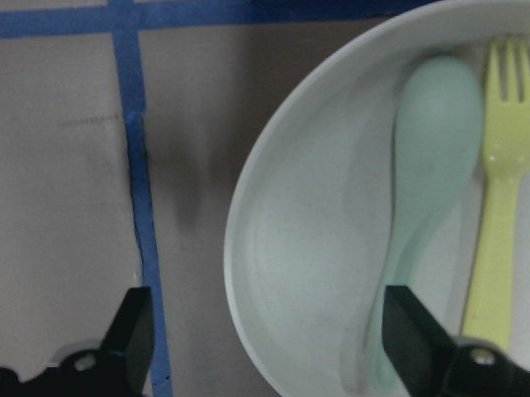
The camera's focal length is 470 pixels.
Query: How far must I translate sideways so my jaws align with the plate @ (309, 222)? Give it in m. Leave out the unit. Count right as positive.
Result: +0.02
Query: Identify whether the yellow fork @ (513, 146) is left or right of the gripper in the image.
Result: right
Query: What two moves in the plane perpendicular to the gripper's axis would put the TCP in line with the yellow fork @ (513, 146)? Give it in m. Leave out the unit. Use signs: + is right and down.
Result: [+0.10, -0.05]
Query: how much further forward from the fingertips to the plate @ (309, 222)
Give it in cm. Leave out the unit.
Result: 6
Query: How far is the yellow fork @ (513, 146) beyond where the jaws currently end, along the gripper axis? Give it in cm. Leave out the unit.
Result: 4
